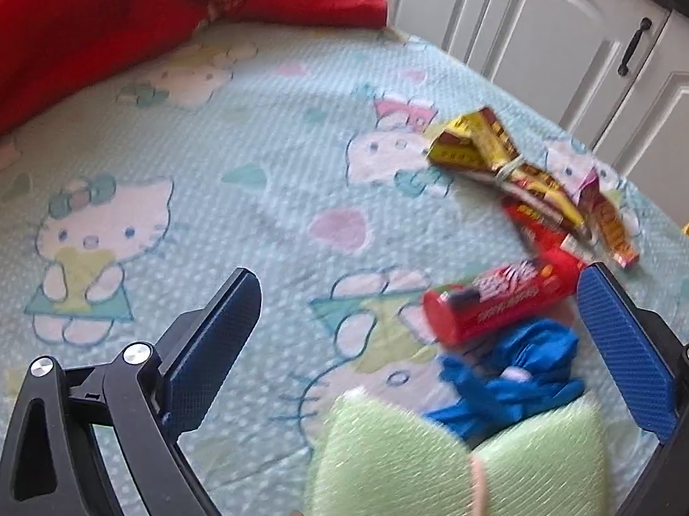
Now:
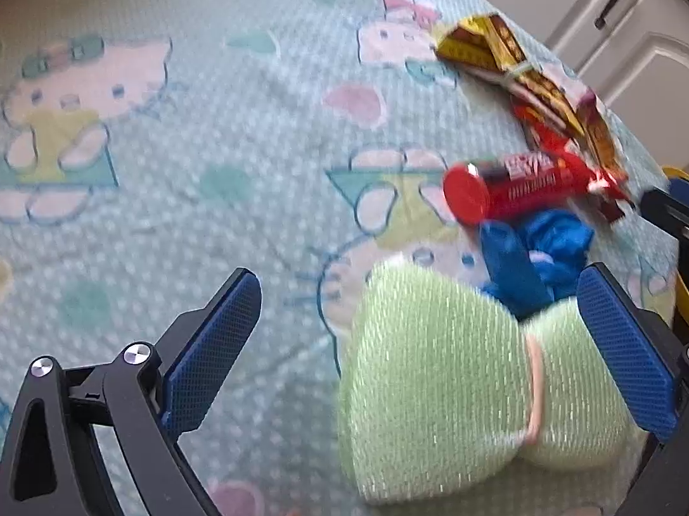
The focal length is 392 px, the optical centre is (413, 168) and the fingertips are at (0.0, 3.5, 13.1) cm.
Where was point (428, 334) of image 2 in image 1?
[373, 460]
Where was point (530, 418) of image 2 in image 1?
out of view
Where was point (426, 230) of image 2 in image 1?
[403, 352]
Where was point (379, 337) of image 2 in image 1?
[334, 458]
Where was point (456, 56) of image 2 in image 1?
[448, 160]
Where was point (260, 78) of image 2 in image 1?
[252, 213]
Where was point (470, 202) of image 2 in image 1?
[443, 326]
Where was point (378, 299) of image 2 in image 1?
[337, 427]
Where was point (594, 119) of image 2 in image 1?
[599, 200]
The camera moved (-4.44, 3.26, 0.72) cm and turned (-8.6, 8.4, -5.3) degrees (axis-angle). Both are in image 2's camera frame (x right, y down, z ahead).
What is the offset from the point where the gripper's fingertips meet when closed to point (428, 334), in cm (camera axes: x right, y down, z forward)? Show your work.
Match in image 1: (373, 460)
Lens distortion: too large to triangulate
Estimated depth ≈ 11.3 cm
Right of the camera ≈ 0.4 cm
Down from the camera ≈ 5.1 cm
Offset = (right, down, depth) − fingertips = (0.4, 5.1, 11.3) − (0.0, 3.5, 13.1) = (0.4, 1.6, -1.8) cm
Would the fingertips close on that exact spot? maybe
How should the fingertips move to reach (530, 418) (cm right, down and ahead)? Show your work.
Match in image 1: out of view, so can't triangulate
Estimated depth ≈ 10.5 cm
Right of the camera ≈ 3.8 cm
Down from the camera ≈ 8.2 cm
Offset = (right, down, depth) − fingertips = (3.8, 8.2, 10.5) − (0.0, 3.5, 13.1) = (3.8, 4.7, -2.6) cm
Would the fingertips close on that exact spot? no
